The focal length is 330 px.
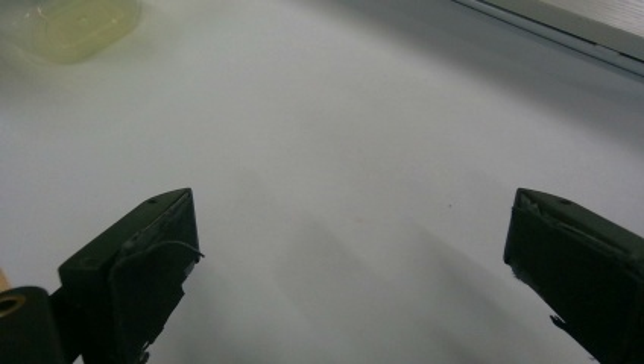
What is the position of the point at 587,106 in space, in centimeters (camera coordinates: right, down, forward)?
(11.9, -3.4, 14.6)

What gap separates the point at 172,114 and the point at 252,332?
0.11 metres

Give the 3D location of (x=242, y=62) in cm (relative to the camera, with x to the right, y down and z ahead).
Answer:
(-4.2, -6.5, 17.7)

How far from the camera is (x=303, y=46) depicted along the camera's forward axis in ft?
0.59

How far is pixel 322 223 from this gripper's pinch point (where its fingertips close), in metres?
0.02

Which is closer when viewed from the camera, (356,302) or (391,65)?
(356,302)

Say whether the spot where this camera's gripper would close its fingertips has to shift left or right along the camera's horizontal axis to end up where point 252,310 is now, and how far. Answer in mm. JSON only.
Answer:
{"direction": "left", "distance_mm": 33}

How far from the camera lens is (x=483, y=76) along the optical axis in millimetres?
159

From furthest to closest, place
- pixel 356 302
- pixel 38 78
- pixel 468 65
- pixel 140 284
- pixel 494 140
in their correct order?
pixel 38 78 > pixel 468 65 > pixel 494 140 > pixel 356 302 > pixel 140 284

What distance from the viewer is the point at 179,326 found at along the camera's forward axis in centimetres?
11.6

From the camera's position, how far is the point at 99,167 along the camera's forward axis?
0.15m

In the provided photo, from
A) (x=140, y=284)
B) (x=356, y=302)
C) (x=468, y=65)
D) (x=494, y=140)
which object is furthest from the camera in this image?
(x=468, y=65)

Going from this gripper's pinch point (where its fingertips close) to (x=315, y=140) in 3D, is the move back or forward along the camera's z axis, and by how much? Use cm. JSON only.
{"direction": "forward", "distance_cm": 3.7}

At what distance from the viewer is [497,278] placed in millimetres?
116

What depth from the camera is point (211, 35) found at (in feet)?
0.63

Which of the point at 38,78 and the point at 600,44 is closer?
the point at 600,44

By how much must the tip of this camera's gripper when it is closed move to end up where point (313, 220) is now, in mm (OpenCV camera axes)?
(-12, 7, 19)

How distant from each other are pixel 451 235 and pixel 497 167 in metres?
0.04

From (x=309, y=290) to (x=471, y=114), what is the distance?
105 millimetres

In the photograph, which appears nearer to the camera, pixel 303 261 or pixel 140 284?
pixel 140 284

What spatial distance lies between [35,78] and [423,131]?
8.49 inches

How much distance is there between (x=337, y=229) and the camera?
0.423 feet

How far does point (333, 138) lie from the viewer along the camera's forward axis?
0.489 feet

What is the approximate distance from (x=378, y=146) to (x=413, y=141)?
1.5 centimetres

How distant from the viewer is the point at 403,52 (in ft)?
0.56

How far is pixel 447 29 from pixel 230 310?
0.17 metres

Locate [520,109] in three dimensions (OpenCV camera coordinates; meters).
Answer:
(0.090, -0.033, 0.148)
